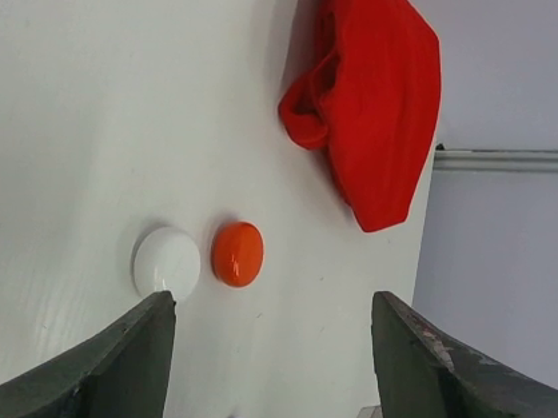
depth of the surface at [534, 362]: 83.0 centimeters.
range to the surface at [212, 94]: 36.7 centimeters.
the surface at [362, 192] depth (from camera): 53.0 centimeters.
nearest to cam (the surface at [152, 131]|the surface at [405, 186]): The surface at [152, 131].
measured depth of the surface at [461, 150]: 98.2 centimeters.
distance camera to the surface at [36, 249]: 25.1 centimeters.
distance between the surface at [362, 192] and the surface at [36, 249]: 34.7 centimeters.
